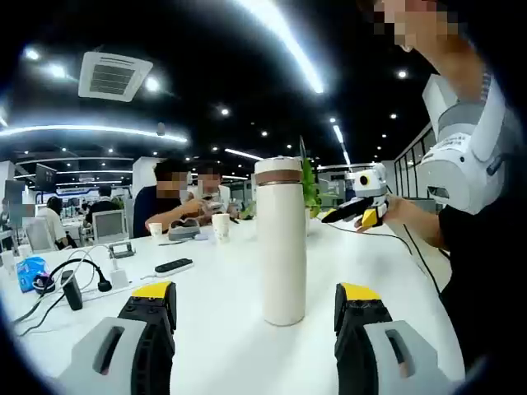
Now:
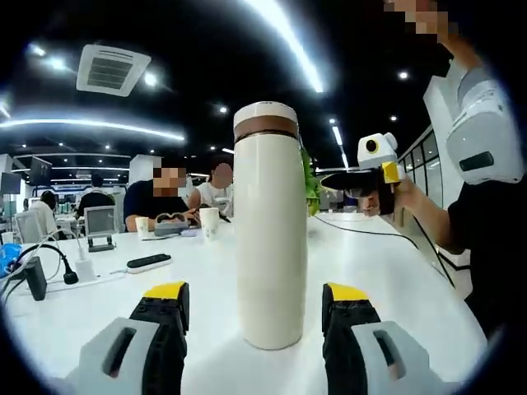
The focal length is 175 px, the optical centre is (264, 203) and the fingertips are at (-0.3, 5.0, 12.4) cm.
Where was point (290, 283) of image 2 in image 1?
[297, 279]
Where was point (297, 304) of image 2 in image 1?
[303, 291]
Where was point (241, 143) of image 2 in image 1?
[262, 188]
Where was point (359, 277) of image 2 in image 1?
[353, 271]
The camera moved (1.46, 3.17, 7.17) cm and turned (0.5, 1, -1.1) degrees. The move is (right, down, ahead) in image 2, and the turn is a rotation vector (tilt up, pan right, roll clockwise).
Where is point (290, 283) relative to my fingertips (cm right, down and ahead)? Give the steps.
In image 1: (297, 279)
Lens distortion: small
Corrected for the turn = (297, 279) rotated by (-0.5, -1, 1.1) degrees = (292, 281)
Shift in x = 292 − 290 = 2 px, too small to triangulate
Depth ≈ 12.8 cm
Right of the camera ≈ 2.1 cm
Down from the camera ≈ 6.4 cm
Offset = (right, down, depth) − fingertips = (2.1, 6.4, 12.8) − (-0.3, 5.0, 12.4) = (2.4, 1.4, 0.4) cm
Between the fingers? maybe
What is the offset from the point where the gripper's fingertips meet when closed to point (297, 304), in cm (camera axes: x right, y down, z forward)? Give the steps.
In image 1: (303, 291)
Lens distortion: too large to triangulate
Depth ≈ 13.2 cm
Right of the camera ≈ 2.9 cm
Down from the camera ≈ 8.9 cm
Offset = (right, down, depth) − fingertips = (2.9, 8.9, 13.2) − (-0.3, 5.0, 12.4) = (3.2, 3.9, 0.8) cm
Between the fingers? no
